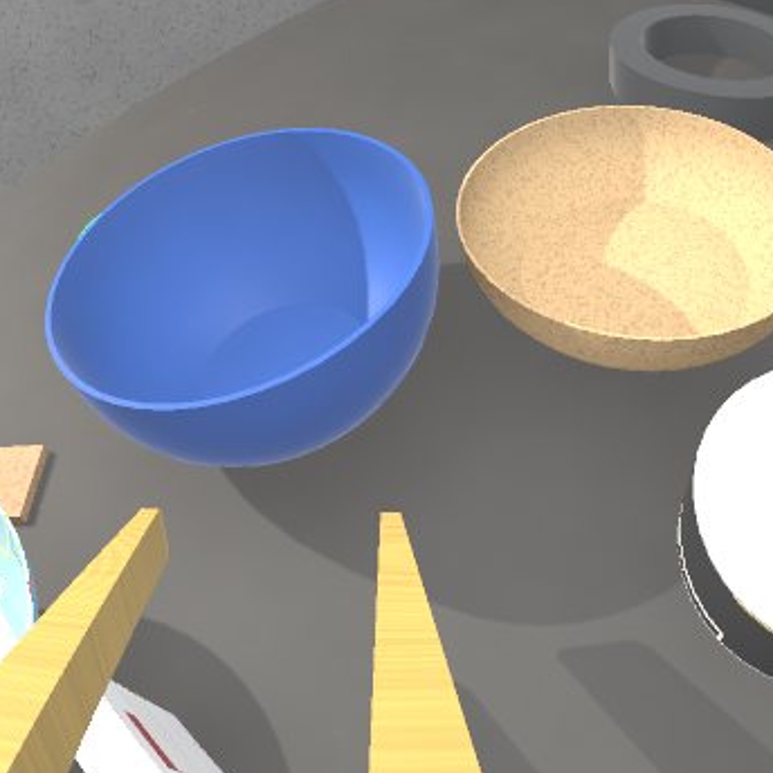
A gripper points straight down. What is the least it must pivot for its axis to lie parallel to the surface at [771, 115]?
Around 0 deg.
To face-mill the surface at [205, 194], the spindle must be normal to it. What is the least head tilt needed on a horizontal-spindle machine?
Around 7 deg.
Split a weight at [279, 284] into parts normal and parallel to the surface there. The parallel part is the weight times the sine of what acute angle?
Around 41 deg.
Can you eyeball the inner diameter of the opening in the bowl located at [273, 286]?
Around 12 centimetres.
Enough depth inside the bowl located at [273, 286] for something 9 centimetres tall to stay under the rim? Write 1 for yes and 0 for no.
0
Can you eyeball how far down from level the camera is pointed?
Around 50 deg.
